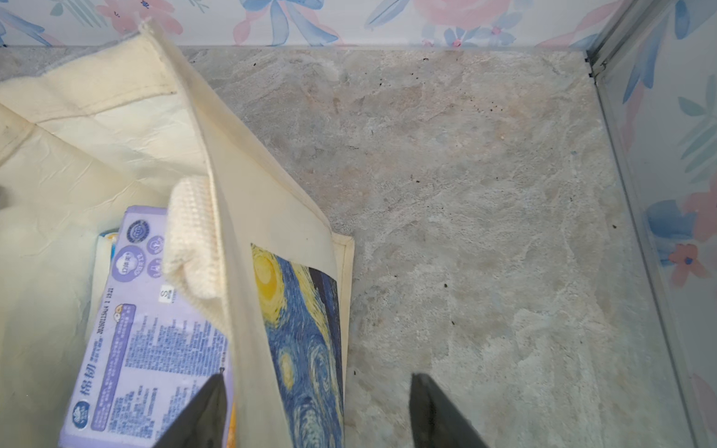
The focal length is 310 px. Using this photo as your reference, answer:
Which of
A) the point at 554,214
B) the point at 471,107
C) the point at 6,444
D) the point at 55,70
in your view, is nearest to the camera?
the point at 55,70

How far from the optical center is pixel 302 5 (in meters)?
0.48

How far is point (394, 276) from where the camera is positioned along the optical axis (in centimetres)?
38.5

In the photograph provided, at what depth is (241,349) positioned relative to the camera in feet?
0.28

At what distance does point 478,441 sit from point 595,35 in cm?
64.7

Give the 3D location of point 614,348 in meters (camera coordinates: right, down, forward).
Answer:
(0.267, 0.122, 0.364)

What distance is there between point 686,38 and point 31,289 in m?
0.71

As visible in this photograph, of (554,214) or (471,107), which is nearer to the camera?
(554,214)

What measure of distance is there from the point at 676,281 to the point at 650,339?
10.1 centimetres

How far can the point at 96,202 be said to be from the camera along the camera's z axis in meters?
0.23

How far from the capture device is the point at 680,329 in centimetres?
40.5

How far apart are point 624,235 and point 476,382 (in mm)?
248

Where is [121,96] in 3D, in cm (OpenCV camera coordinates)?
(-13.5, -6.8, 16.1)

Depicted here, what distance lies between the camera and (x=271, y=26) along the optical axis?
20.11 inches

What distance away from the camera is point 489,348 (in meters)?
0.36

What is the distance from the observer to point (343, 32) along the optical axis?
519 mm

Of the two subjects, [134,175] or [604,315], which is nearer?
[134,175]

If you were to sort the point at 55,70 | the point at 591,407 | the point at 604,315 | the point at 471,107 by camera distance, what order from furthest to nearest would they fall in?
the point at 471,107 > the point at 604,315 > the point at 591,407 > the point at 55,70

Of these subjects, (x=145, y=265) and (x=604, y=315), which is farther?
(x=604, y=315)

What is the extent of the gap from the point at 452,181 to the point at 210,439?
406 millimetres

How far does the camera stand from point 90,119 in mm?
180

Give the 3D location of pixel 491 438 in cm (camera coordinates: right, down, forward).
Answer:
(13.0, 19.8, 33.0)

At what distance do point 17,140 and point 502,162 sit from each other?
500mm
